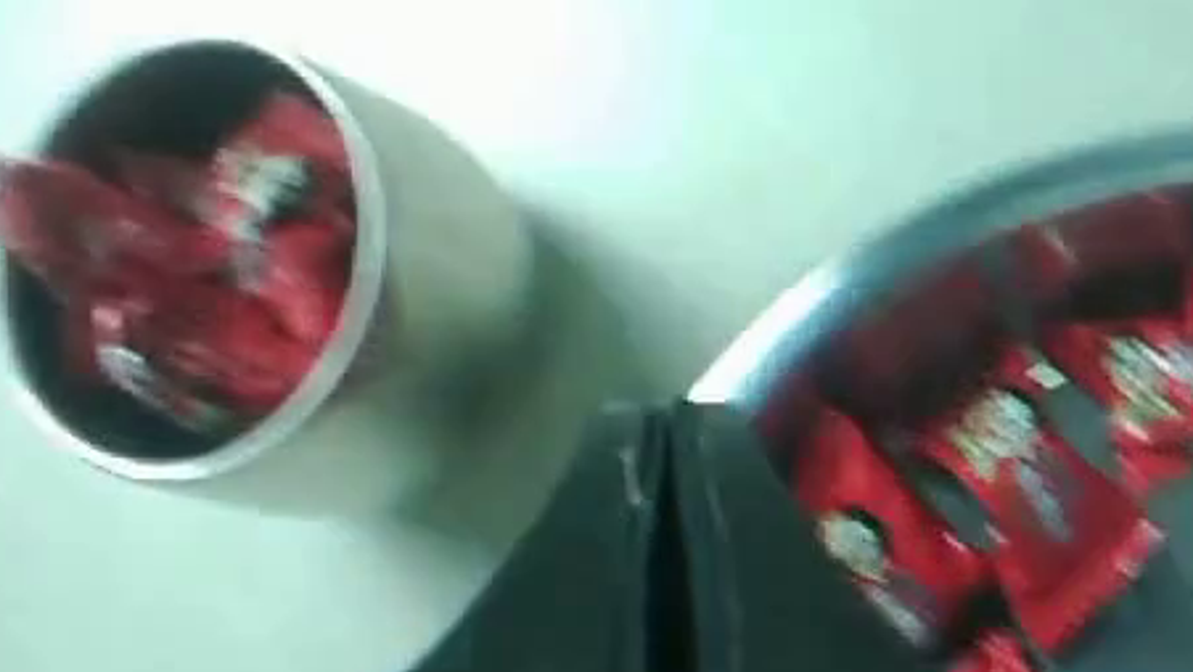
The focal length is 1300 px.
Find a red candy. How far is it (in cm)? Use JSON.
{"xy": [913, 572], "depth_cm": 21.0}
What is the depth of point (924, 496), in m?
0.217
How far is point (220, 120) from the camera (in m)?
0.230
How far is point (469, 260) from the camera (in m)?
0.225
